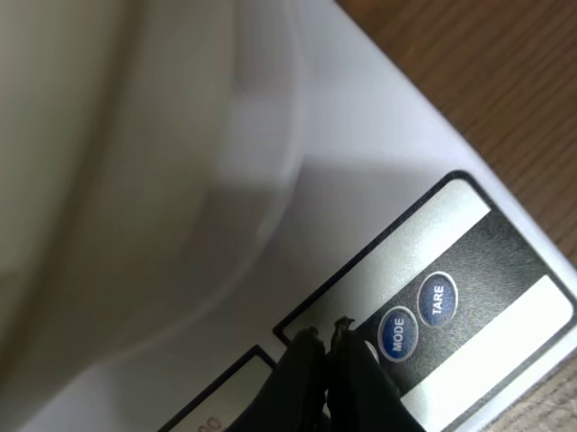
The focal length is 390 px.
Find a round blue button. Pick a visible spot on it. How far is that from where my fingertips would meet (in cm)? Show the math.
Where the fingertips would meet: at (326, 354), depth ≈ 9.5 cm
Round blue button: at (438, 293), depth ≈ 10.7 cm
Forward = object depth − fingertip depth = 10.7 − 9.5 = 1.2 cm
Right of the fingertips ≈ 3.0 cm
Down from the fingertips ≈ -1.3 cm
Total distance = √(forward² + right² + down²) = √(1.2² + 3.0² + (-1.3)²) = 3.5 cm
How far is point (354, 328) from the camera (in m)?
0.107
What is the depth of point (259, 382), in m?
0.107
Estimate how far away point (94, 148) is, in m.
0.108
